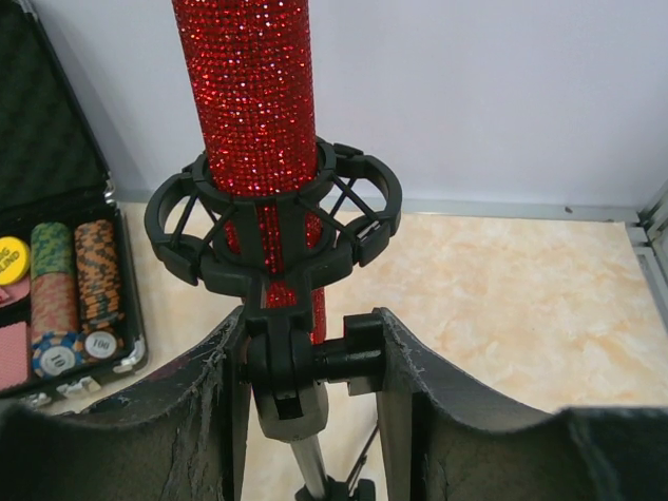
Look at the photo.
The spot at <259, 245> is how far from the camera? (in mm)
156 millimeters
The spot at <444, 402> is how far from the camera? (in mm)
74 millimeters
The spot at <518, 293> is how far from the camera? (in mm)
483 millimeters
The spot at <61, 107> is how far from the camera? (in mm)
453 millimeters
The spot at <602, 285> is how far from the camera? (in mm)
489 millimeters
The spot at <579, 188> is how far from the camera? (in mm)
552 millimeters
